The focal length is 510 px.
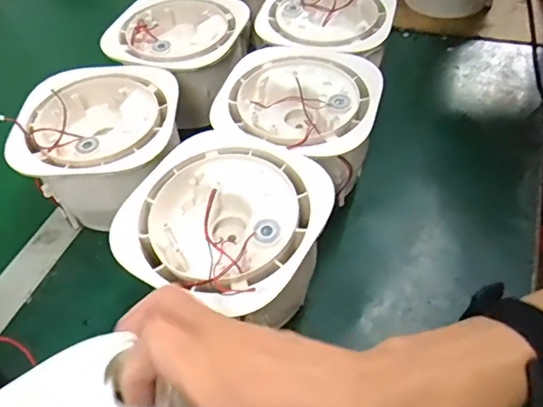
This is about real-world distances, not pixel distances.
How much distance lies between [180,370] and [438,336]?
129 mm

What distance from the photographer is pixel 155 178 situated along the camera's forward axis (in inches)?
15.46

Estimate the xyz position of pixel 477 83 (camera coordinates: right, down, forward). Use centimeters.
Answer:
(24.4, -14.2, 58.8)

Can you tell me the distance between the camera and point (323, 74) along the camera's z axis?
46.5 centimetres

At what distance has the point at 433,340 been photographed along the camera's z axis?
261 millimetres

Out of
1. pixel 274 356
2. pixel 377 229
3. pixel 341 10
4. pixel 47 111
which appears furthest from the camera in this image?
pixel 341 10

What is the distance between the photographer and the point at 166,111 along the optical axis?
0.446 meters

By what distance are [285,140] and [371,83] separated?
10.4 centimetres

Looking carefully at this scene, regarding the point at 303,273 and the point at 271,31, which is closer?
the point at 303,273

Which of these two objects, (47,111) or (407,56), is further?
(407,56)

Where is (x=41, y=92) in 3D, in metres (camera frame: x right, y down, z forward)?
(-0.210, -0.102, 0.456)

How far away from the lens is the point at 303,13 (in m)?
0.540

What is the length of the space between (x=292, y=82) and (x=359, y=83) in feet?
0.203

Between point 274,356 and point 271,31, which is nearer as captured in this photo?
point 274,356

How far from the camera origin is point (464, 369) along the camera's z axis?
23.7 centimetres

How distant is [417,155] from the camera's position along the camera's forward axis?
1.866 ft

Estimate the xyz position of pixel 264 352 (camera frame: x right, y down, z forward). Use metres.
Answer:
(-0.003, 0.067, 0.235)

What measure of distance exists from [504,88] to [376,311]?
323 millimetres

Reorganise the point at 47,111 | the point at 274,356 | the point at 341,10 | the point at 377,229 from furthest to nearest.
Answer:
1. the point at 341,10
2. the point at 377,229
3. the point at 47,111
4. the point at 274,356

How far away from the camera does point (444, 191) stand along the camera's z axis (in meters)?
0.542

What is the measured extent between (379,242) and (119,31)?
0.352 meters

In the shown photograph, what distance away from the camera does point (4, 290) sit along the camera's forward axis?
454 mm

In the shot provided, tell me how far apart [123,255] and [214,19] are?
1.026ft
